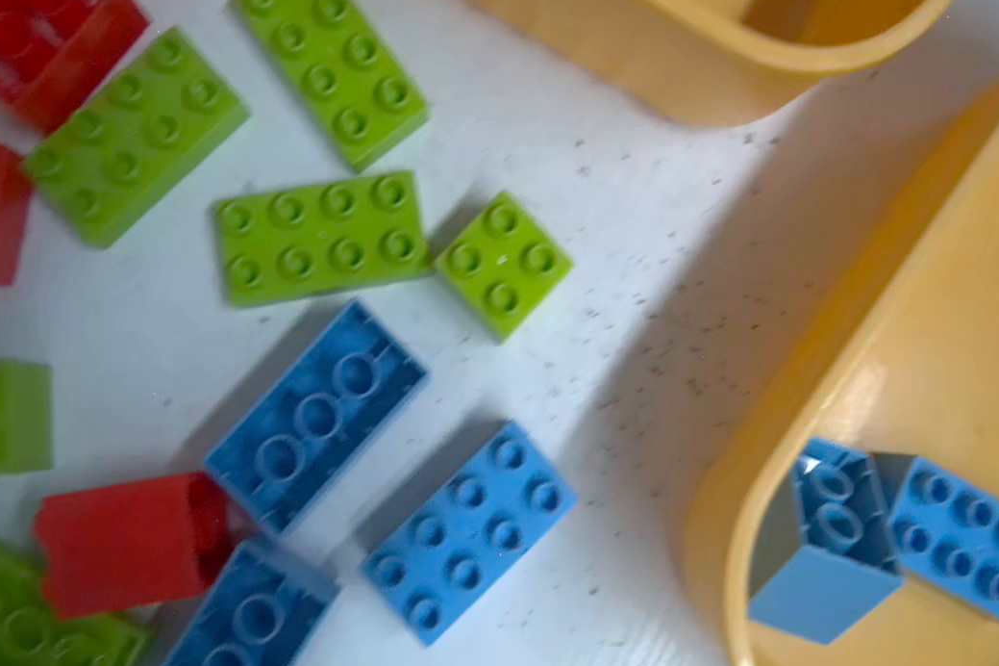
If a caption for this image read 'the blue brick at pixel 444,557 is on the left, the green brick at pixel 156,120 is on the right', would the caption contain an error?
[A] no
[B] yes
B

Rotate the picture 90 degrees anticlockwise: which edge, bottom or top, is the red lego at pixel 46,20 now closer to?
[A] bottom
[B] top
A

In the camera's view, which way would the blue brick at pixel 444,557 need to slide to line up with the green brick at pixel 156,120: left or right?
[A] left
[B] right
A

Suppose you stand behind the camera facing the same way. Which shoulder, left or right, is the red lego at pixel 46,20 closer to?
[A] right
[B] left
B

